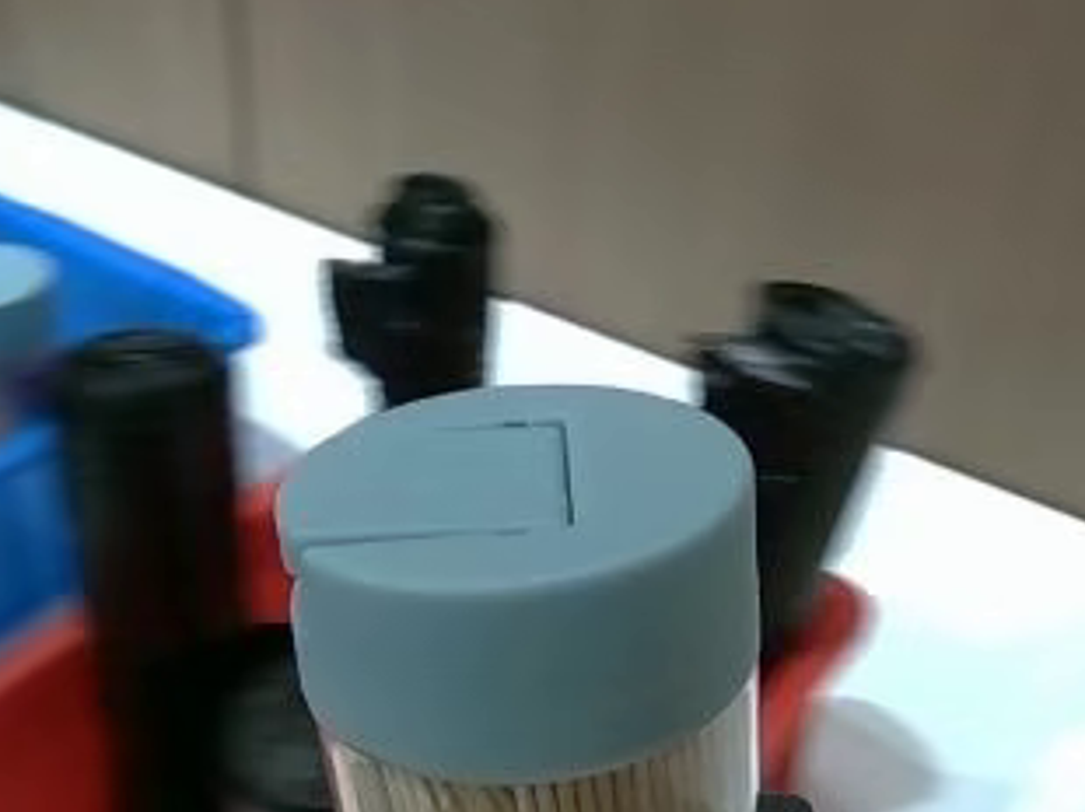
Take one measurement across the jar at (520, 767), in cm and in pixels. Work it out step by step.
True span ~ 4.2 cm
Opposite edges: (333, 780), (755, 752)
Apparent span = sqrt((755 - 333)**2 + (780 - 752)**2) = 423 px
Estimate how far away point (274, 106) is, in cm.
70.8
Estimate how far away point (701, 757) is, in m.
0.129
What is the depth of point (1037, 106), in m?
0.494
